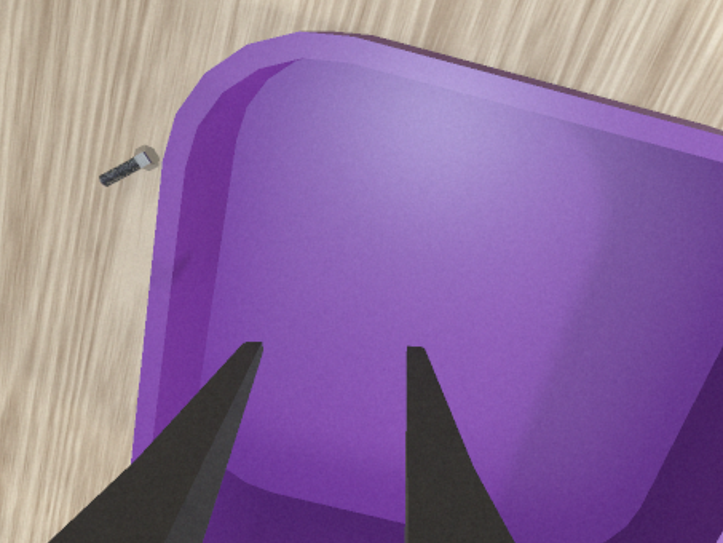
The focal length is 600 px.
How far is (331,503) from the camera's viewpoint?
13.08 inches

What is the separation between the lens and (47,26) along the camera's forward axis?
25.6 centimetres

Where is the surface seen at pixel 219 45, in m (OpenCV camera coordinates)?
(-0.058, -0.094, 0.250)

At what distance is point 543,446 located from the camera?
0.303 meters

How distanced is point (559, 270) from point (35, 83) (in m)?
0.243

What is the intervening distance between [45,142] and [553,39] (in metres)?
0.224

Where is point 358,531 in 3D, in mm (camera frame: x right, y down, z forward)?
(-1, 137, 321)

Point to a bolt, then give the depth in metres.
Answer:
[133,165], 0.267 metres

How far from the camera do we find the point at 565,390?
289mm

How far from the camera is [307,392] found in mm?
306

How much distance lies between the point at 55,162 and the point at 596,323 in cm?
25.8

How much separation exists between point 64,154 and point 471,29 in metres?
0.187

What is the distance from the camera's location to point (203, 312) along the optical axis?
0.925 feet

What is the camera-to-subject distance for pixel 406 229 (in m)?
0.267

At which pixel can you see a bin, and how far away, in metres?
(529, 302), 0.274 metres

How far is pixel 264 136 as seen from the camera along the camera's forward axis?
25.9 cm
